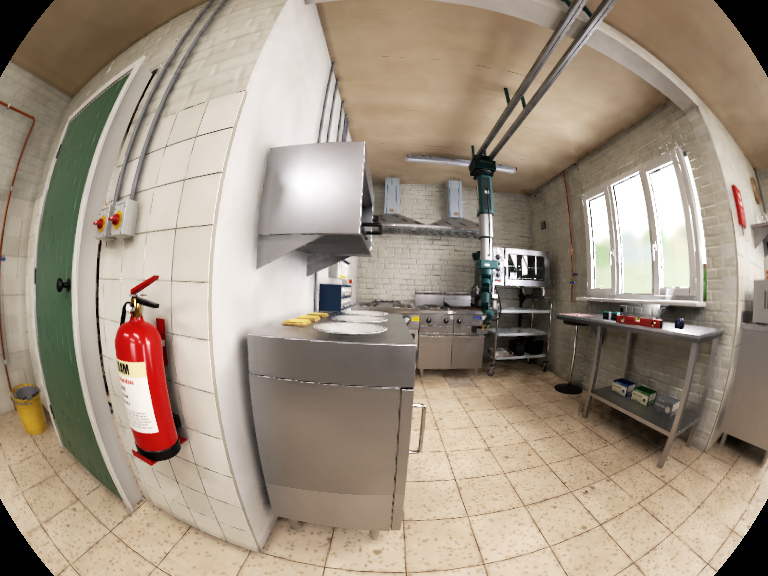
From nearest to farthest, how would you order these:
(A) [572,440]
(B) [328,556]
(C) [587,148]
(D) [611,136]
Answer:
(B) [328,556] < (A) [572,440] < (D) [611,136] < (C) [587,148]

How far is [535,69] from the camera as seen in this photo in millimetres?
1027

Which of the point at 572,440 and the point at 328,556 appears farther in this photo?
the point at 572,440

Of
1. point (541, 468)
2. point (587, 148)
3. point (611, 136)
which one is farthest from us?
point (587, 148)

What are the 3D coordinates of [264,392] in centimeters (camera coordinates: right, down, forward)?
(-37.2, 32.5, 72.0)

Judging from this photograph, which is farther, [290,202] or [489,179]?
[489,179]

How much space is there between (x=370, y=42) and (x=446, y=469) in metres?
2.701

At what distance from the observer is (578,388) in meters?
2.217

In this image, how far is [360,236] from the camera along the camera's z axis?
85.7 cm

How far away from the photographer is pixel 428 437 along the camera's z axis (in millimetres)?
1661

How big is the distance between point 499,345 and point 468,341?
1.055 m

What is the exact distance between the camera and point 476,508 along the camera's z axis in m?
0.910

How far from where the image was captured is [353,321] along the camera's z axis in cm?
104.2

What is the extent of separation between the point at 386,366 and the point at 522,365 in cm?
347.3

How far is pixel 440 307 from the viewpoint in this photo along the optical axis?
10.117 ft

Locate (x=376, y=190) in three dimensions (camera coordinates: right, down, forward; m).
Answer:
(-0.111, -1.441, 3.723)

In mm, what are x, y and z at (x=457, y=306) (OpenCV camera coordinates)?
(992, 250, 3465)

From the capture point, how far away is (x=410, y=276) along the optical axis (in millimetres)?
3710

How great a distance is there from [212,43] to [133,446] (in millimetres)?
1689

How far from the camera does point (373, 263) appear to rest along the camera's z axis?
371.9 centimetres

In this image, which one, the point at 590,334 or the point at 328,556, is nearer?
the point at 328,556

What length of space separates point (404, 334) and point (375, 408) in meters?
0.268

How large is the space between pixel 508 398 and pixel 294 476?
2.245m
